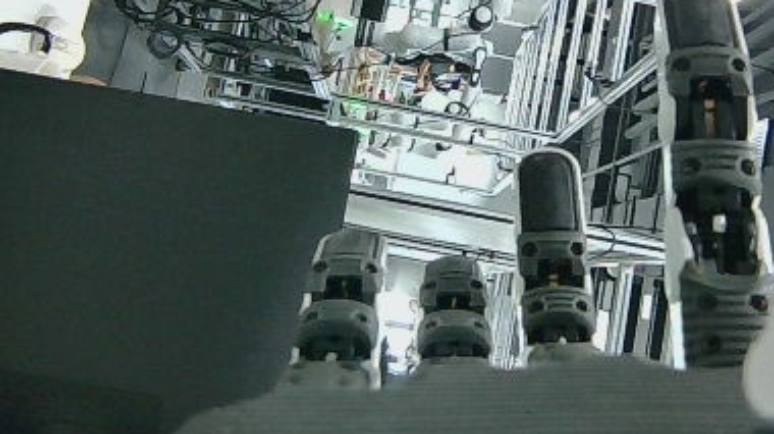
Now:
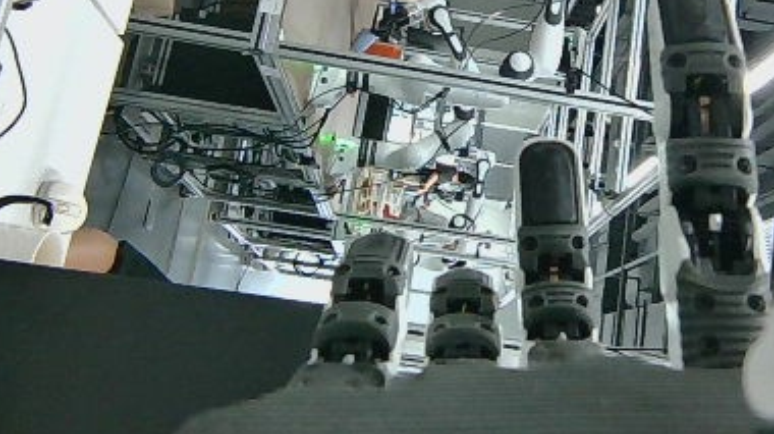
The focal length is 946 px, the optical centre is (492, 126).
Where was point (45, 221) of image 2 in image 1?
[44, 49]
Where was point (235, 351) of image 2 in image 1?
[231, 164]
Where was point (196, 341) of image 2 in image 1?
[193, 153]
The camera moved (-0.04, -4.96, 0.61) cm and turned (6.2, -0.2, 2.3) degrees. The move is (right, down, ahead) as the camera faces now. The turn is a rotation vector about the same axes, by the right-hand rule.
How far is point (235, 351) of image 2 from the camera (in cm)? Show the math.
Same point in image 1: (231, 164)
Lens distortion: small
Without the rotation = (231, 164) rotated by (-6.2, 0.2, -2.3) degrees = (236, 278)
Disparity in y = 278 - 351 = -73 px
Pixels from centre = 278 - 126 = 152 px
Depth = (focal length × move down - pixels from centre × move ahead) / disparity = (946 × (-4.96) - 152 × 0.61) / (-73) = (-4692.16 - 92.72) / (-73) = -4784.88 / (-73) = 65.5 cm
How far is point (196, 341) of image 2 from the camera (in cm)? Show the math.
Same point in image 1: (193, 153)
Lens distortion: small
Without the rotation = (193, 153) rotated by (-6.2, 0.2, -2.3) degrees = (197, 268)
Disparity in y = 268 - 341 = -73 px
Pixels from centre = 268 - 126 = 142 px
Depth = (focal length × move down - pixels from centre × move ahead) / disparity = (946 × (-4.96) - 142 × 0.61) / (-73) = (-4692.16 - 86.62) / (-73) = -4778.78 / (-73) = 65.5 cm
